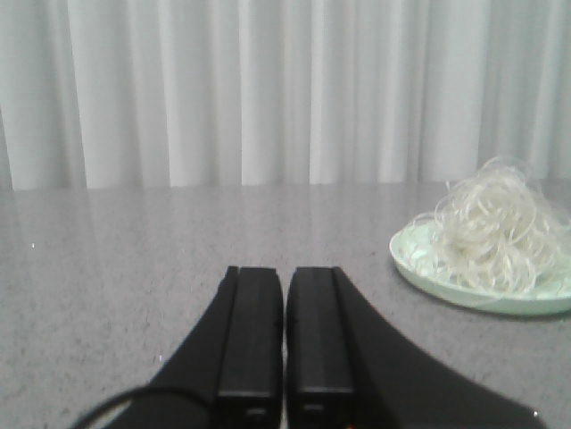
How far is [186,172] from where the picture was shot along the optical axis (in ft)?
2.645

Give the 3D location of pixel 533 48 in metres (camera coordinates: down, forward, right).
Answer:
(-0.250, 0.757, 0.425)

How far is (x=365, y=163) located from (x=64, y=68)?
56.6cm

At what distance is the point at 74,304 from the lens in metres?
0.383

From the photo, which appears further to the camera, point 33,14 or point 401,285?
point 33,14

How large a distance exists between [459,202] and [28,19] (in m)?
0.746

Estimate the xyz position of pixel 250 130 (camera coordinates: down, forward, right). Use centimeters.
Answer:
(-11.6, 78.5, -6.5)

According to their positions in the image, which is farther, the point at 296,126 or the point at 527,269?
the point at 296,126

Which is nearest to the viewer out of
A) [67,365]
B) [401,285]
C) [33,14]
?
[67,365]

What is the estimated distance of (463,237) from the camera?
0.382 meters

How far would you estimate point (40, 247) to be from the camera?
20.57 inches

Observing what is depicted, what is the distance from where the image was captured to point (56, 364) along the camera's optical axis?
30.1cm

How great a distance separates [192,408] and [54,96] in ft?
2.805

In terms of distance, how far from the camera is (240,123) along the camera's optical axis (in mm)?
789

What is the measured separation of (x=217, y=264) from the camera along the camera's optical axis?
45.7 centimetres

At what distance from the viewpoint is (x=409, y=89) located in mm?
772

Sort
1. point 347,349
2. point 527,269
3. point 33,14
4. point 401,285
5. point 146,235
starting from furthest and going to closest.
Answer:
point 33,14, point 146,235, point 401,285, point 527,269, point 347,349

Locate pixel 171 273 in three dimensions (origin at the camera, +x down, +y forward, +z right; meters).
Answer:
(0.078, 0.440, -0.115)

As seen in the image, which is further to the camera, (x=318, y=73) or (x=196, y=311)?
(x=318, y=73)

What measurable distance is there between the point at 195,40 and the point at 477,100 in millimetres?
499

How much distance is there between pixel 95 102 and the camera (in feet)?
2.528

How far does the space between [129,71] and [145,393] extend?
0.787m

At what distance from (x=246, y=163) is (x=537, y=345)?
0.576 metres
